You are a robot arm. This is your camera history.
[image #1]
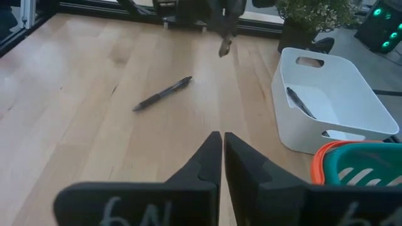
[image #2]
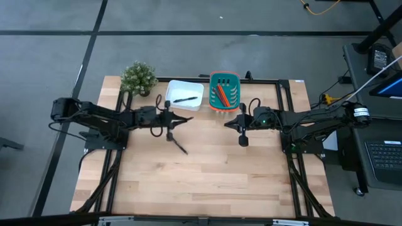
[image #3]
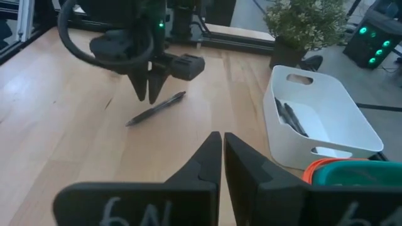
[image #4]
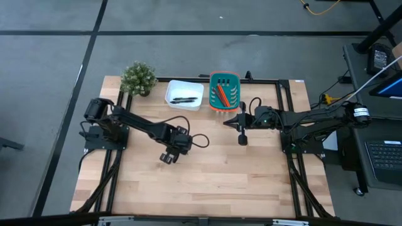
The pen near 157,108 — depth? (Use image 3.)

The camera sees the pen near 157,108 at a depth of 37.5 centimeters.

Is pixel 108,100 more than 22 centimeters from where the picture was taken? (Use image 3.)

yes

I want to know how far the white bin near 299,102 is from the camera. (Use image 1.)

In camera coordinates, the white bin near 299,102 has a depth of 39.8 centimeters.

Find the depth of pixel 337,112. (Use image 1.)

Pixel 337,112 is at a depth of 38.9 centimeters.

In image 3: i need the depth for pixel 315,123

Looking through the camera, pixel 315,123 is about 41.4 centimeters away.

